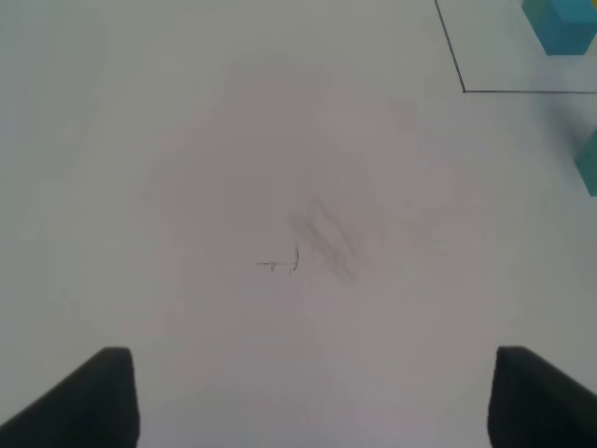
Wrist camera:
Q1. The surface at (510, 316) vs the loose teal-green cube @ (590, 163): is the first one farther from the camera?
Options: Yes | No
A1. No

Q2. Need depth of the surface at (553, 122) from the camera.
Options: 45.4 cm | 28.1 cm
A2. 45.4 cm

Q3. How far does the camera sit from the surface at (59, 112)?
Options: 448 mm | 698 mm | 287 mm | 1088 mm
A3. 448 mm

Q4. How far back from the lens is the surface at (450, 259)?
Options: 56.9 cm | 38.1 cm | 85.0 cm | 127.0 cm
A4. 38.1 cm

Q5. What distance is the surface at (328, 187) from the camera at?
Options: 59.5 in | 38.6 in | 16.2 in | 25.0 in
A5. 16.2 in

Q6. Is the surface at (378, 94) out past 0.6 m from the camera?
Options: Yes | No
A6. No

